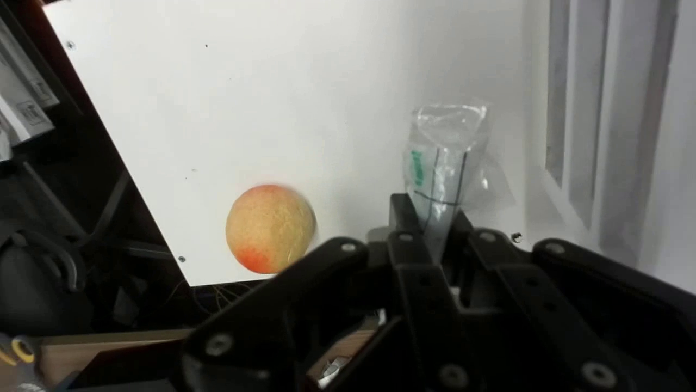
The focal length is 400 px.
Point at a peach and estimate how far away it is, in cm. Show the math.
Position in the image: (269, 229)
Endpoints: (232, 252), (305, 201)
Size in the image = √((305 - 232)² + (252 - 201)²) = 89 px
Actual size ≈ 7.3 cm
Distance = focal length · actual size / size in the image = 400 · 7.3 / 89 = 32.8 cm
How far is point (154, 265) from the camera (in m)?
1.420
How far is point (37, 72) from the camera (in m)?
0.685
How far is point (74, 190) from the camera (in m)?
1.318
